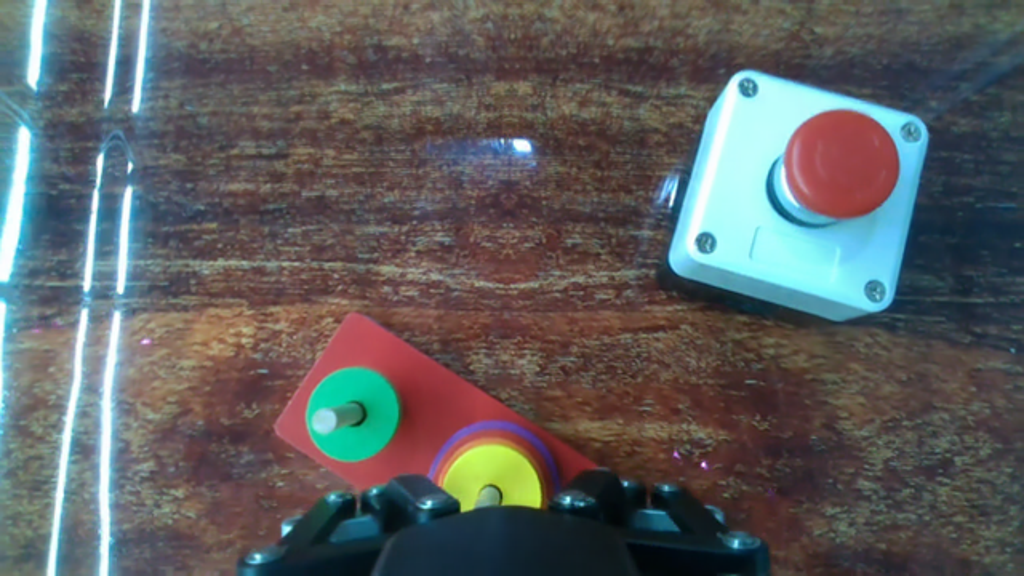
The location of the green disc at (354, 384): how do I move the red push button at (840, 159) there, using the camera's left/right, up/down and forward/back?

Left 6.1 inches, down 2.9 inches, forward 1.8 inches

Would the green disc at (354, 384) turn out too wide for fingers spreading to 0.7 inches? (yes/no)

Yes

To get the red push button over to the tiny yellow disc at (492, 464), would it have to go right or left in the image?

Left

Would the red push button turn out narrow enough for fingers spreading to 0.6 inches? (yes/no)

No

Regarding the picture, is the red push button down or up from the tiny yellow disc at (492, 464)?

Up

